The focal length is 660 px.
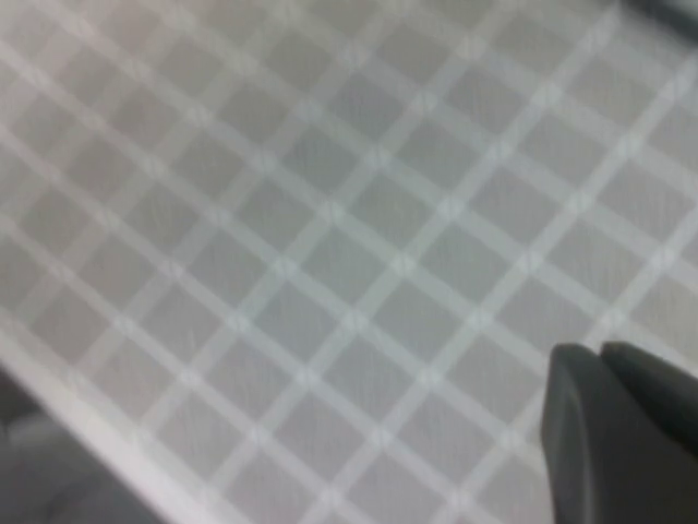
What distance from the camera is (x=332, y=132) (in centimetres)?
35.5

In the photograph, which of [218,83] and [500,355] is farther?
[218,83]

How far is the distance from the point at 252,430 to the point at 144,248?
0.115m

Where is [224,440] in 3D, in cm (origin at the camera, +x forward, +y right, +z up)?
(33.9, -5.9, -8.8)

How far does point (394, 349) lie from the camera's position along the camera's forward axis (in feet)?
1.090

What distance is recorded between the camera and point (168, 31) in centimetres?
38.1

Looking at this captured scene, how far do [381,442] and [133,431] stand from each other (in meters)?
0.130

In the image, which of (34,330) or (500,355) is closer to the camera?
(500,355)

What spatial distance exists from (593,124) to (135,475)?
0.964 ft

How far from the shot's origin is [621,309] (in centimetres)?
31.7

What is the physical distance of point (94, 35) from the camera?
0.389 metres

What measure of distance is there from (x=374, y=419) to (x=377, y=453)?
1.6 cm

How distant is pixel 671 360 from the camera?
0.311 meters

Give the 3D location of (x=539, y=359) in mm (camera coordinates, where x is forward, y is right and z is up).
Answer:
(319, 96, -44)

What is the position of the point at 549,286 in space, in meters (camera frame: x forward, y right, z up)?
(0.323, 0.102, -0.008)

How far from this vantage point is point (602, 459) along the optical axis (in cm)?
7.1

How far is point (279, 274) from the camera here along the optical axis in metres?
0.347

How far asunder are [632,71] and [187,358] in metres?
0.270

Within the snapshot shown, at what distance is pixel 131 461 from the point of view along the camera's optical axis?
0.345 metres

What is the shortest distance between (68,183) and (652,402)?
0.352 m
